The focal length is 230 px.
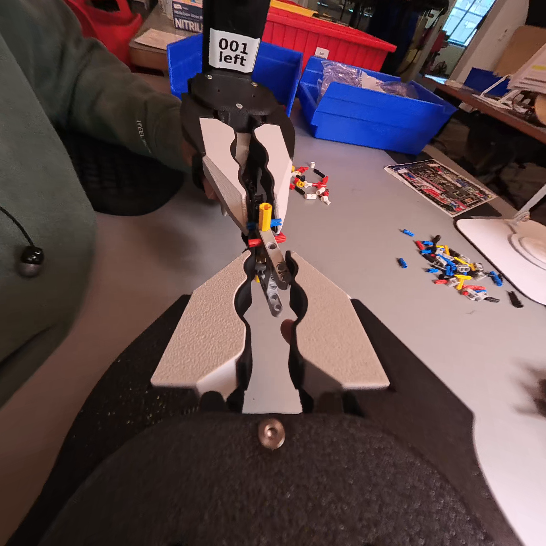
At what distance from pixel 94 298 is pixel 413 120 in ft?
2.06

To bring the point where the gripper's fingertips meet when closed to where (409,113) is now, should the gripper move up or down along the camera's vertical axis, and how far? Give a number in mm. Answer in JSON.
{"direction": "up", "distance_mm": 310}

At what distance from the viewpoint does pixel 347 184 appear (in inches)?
15.78

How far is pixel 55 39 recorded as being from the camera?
0.789 ft

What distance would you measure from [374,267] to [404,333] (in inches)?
3.39

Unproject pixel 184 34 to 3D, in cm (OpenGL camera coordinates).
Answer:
(-27.9, 74.8, -71.9)

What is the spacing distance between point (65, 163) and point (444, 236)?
48.0 cm

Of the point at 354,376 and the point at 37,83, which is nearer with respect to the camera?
the point at 354,376

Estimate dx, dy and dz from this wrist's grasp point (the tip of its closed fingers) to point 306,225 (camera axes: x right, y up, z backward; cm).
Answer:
(4.6, 5.0, -15.7)

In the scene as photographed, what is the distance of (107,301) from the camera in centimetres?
19.6

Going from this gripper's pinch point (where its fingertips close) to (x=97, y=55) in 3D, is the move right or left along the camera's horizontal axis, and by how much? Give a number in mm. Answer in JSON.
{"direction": "left", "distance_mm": 208}

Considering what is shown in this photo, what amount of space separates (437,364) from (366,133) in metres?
0.48

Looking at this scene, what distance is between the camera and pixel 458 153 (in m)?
2.53

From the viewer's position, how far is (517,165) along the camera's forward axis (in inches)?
81.20

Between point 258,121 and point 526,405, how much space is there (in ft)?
1.14

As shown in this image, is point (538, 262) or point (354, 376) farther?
point (538, 262)

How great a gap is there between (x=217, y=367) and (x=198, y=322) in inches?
0.84

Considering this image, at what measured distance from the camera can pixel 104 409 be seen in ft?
0.19

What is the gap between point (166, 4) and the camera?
809 mm

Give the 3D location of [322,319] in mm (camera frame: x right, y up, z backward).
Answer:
(18, -17, -84)

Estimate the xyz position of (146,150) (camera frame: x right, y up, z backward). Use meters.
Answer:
(-0.165, 0.160, -0.299)

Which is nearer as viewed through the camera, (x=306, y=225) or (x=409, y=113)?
(x=306, y=225)

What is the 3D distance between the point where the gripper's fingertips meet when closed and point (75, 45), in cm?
34.2

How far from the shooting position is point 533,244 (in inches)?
14.38

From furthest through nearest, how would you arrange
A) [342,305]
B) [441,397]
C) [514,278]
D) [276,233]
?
[514,278] > [276,233] > [342,305] > [441,397]

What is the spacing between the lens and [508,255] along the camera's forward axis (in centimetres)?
34.8

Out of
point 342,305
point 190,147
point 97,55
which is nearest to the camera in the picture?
point 342,305
